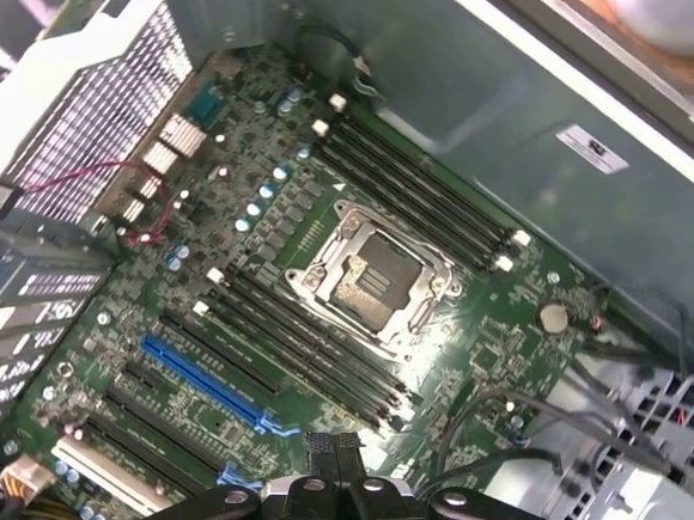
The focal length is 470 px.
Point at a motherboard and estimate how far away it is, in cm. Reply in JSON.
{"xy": [328, 286], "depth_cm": 30.6}
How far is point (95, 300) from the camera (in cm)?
30.4
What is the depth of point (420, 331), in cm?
31.3
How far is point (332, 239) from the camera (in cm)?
31.1
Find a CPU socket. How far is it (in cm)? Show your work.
Position in the image: (373, 281)
Edges: (321, 247), (428, 316)
Size in pixels = √((428 − 321)² + (316 − 247)²) = 127 px
Physical size ≈ 8.4 cm
Distance = focal length × physical size ÷ size in pixels = 470 × 8.4 ÷ 127 = 31.1 cm
